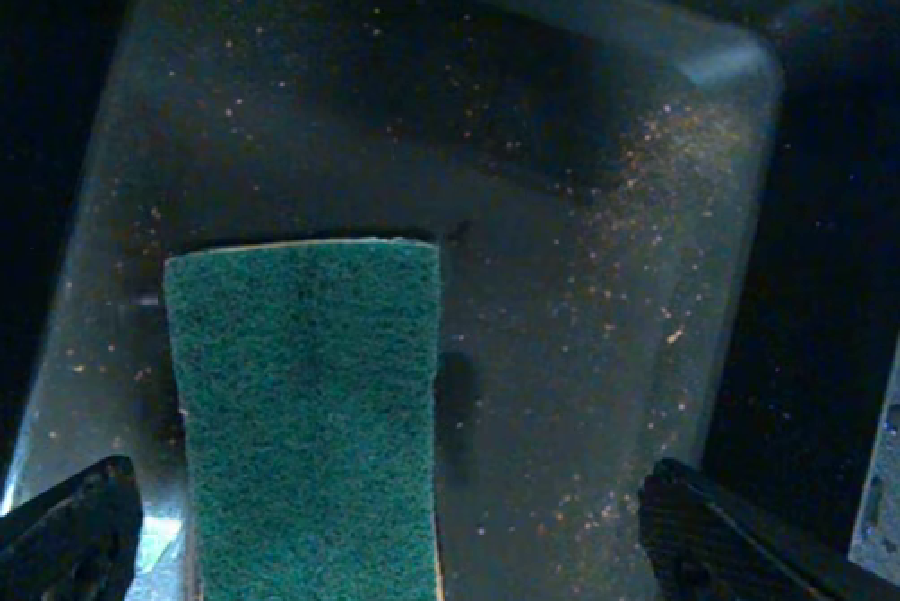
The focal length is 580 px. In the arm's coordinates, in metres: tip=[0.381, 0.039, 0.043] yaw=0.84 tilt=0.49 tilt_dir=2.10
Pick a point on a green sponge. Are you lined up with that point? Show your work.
Green sponge: at (305, 408)
Spot straight below the gripper: (361, 436)
Gap right in the picture ≈ -0.012 m
Gap up in the picture ≈ 0.006 m
Picture right, in the arm's axes = (cos(yaw), sin(yaw)) = (cos(0.84), sin(0.84)) = (0.667, 0.745)
Picture up, in the arm's axes = (-sin(yaw), cos(yaw)) = (-0.745, 0.667)
Move = gap right × picture right + gap up × picture up = -0.012 × (0.667, 0.745) + 0.006 × (-0.745, 0.667) = (-0.012, -0.005) m
Goal = tip + move = (0.381, 0.039) + (-0.012, -0.005) = (0.369, 0.034) m
Length of the move = √((-0.012)² + (-0.005)²) = 0.013 m
Lined up (within 0.02 m)? 0.013 < 0.02, so yes
